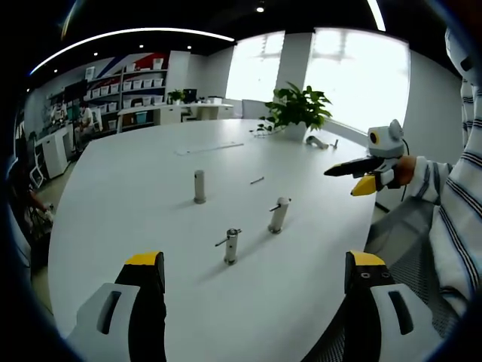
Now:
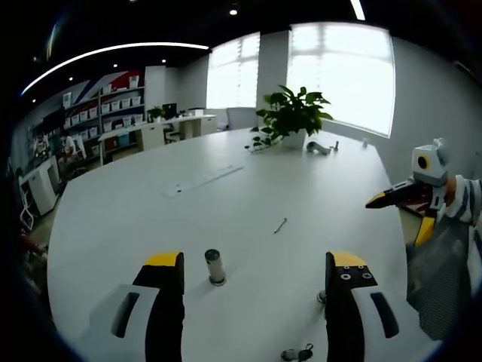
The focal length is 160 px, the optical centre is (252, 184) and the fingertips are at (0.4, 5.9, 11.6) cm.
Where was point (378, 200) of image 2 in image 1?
[335, 168]
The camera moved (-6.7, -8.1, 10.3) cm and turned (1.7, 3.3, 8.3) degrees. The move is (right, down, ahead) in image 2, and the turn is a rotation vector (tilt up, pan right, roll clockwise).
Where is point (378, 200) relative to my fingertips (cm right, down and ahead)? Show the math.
In image 1: (335, 168)
Lens distortion: too large to triangulate
Depth by eye: about 23.1 cm
Right of the camera: about 23.8 cm
Down from the camera: about 3.0 cm
Offset = (right, down, depth) - fingertips = (23.8, 3.0, 23.1) - (0.4, 5.9, 11.6) = (23.4, -2.9, 11.5) cm
Would closing now pinch that exact spot? no
